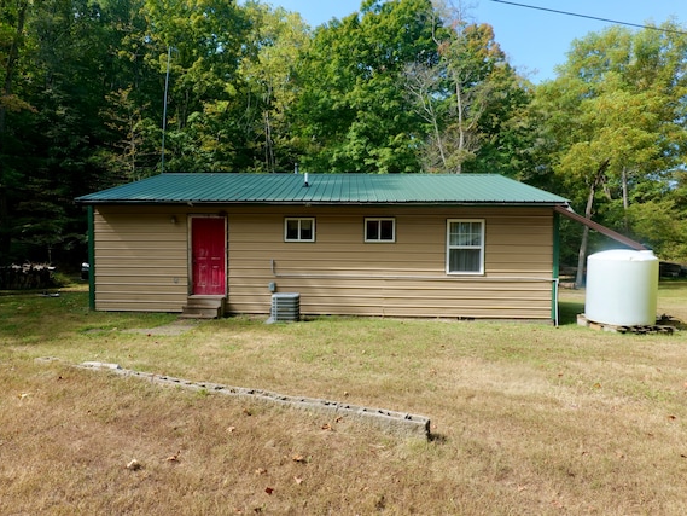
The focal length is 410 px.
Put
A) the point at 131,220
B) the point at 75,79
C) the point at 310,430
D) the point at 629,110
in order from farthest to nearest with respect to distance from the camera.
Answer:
the point at 75,79, the point at 629,110, the point at 131,220, the point at 310,430

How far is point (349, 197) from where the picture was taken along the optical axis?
8.70 meters

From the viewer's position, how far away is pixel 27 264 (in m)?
15.8

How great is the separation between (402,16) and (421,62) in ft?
8.21

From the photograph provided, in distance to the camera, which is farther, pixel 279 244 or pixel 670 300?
pixel 670 300

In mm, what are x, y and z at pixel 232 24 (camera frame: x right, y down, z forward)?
(-6500, -13586, 23712)

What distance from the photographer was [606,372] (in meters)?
5.18

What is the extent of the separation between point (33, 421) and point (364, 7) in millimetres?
24670

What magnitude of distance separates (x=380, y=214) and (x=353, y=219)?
607 mm

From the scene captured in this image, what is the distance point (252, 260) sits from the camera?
897 centimetres

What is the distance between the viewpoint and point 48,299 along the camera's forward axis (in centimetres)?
1060

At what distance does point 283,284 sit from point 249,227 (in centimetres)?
145

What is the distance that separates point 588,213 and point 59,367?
1917 cm

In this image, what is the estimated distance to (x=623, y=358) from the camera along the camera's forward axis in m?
5.90

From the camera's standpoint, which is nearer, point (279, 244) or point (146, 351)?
point (146, 351)

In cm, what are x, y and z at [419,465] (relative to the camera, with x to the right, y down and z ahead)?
(52, 143, 284)

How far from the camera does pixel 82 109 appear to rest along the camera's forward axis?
19711 mm

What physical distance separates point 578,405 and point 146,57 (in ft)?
82.1

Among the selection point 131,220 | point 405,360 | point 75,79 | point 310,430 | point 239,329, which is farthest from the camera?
point 75,79

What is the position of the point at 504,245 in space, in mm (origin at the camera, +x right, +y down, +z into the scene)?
(3389, -254, 8793)

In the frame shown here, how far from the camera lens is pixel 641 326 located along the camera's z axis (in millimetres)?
7570

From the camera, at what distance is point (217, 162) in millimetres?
19845

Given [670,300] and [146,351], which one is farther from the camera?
[670,300]
